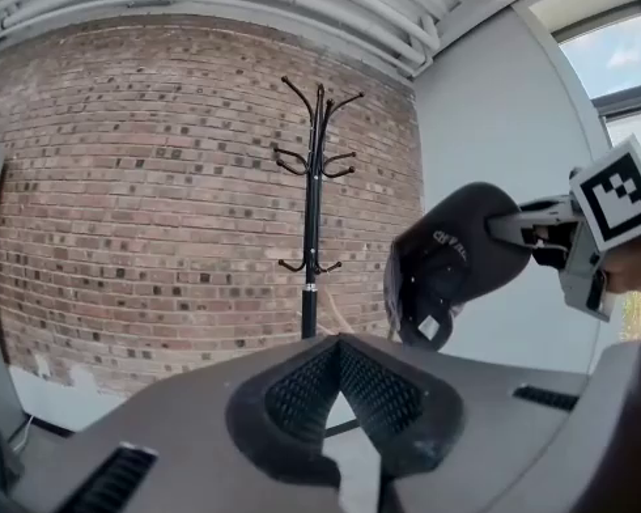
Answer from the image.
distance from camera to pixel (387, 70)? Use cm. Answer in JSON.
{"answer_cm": 126.6}
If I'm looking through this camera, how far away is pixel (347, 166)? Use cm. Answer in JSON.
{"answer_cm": 112.9}
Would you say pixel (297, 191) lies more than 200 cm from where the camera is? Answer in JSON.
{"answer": false}
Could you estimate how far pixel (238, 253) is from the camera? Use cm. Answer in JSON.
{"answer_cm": 91.4}
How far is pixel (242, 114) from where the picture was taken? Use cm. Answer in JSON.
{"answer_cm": 87.6}
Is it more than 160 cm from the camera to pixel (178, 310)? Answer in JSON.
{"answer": false}
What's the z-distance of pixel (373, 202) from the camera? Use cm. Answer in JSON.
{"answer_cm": 120.9}
